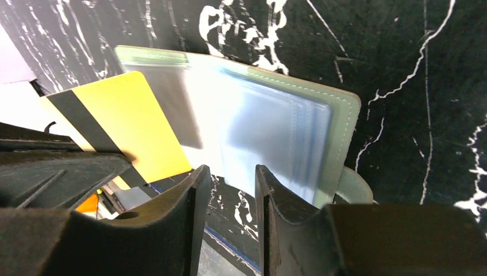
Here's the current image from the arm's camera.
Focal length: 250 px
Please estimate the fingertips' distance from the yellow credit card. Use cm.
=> Around 7.5 cm
